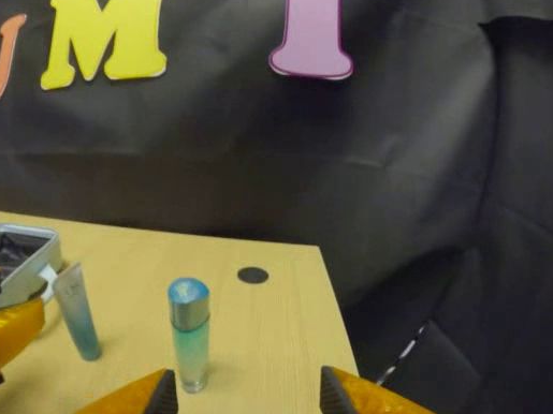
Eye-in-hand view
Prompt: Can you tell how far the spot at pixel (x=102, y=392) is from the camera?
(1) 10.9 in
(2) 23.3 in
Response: (1) 10.9 in

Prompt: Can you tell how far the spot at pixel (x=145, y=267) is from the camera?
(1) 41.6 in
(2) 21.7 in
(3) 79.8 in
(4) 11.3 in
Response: (2) 21.7 in

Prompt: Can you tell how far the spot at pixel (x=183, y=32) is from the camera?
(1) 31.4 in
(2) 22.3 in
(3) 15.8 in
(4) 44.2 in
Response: (2) 22.3 in

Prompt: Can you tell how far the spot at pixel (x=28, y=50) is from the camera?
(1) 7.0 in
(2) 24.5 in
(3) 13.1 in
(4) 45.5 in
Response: (2) 24.5 in

